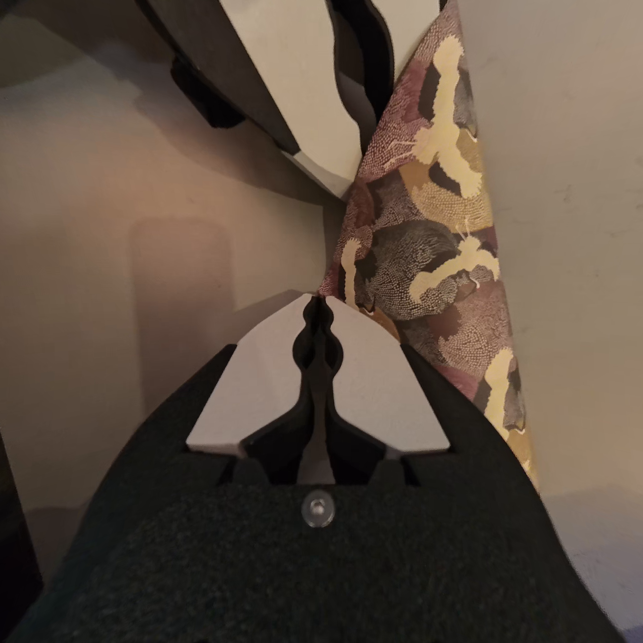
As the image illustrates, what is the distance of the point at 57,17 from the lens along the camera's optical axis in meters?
0.135

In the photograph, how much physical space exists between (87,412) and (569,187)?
0.941ft

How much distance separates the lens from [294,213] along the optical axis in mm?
143

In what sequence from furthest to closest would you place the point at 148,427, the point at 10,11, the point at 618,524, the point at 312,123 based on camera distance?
1. the point at 618,524
2. the point at 10,11
3. the point at 312,123
4. the point at 148,427

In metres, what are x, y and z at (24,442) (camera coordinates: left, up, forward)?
(0.160, -0.065, 0.145)

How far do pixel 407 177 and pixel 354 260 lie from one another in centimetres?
3.7

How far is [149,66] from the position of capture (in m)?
0.137

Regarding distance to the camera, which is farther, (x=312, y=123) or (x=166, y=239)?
(x=166, y=239)

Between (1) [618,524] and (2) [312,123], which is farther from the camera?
(1) [618,524]

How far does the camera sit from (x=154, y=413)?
7.0 cm

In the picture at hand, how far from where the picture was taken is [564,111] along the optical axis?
143 mm

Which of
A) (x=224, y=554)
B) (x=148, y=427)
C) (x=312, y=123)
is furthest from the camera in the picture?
(x=312, y=123)

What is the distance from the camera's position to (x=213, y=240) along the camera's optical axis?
0.469 ft

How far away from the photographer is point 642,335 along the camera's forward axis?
0.150 meters

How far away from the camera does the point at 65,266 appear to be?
0.464ft

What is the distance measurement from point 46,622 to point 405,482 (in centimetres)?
6.3

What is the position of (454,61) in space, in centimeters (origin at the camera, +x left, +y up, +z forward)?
(-4.6, 8.9, 9.2)

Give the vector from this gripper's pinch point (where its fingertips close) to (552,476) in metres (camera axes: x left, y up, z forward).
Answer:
(-0.132, -0.099, 0.011)

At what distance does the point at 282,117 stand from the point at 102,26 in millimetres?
138

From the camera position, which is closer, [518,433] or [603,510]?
[518,433]

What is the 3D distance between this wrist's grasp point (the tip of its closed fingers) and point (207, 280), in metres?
0.061

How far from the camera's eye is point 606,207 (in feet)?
0.481

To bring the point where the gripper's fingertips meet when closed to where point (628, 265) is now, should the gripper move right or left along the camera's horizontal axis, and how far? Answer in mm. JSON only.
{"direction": "right", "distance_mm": 170}

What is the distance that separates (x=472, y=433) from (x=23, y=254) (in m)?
0.215

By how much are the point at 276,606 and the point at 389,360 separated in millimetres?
64

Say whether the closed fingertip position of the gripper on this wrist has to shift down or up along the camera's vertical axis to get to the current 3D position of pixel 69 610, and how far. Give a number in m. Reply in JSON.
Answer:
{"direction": "down", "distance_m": 0.053}

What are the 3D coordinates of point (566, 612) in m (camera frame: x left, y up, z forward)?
(-0.035, -0.042, 0.039)
